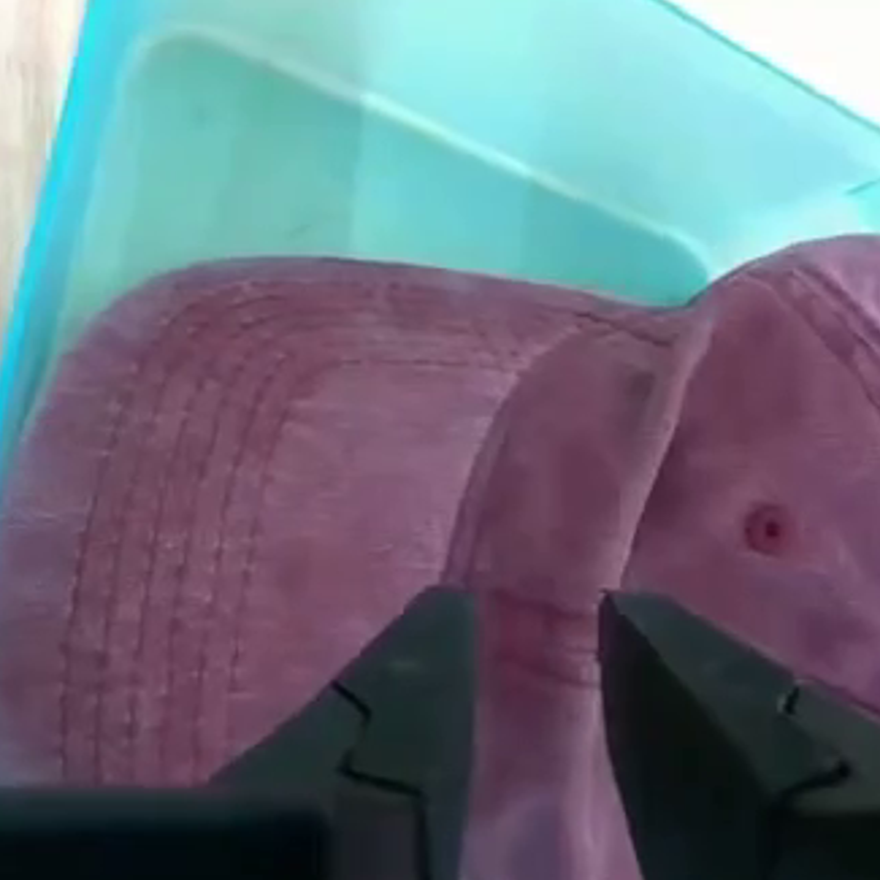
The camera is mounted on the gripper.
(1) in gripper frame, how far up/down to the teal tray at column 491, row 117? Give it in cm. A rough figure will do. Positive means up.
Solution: 6
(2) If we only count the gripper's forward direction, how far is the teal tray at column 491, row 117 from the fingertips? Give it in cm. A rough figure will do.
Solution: 14
